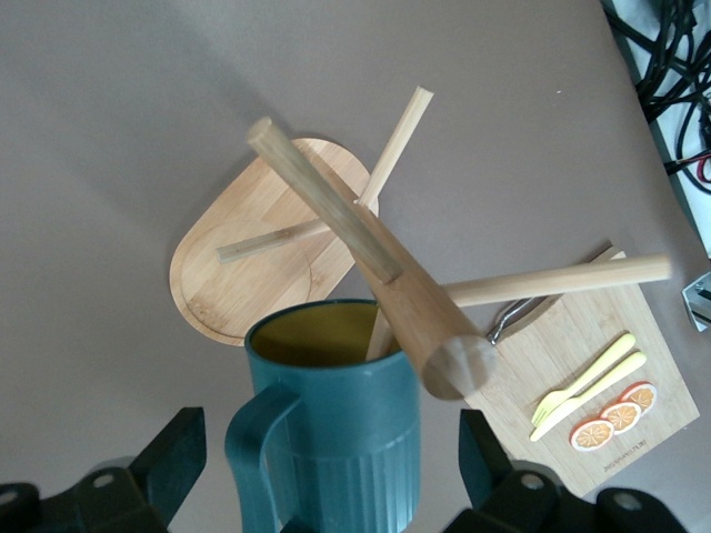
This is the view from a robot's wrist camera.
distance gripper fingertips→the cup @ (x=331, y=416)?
about 7 mm
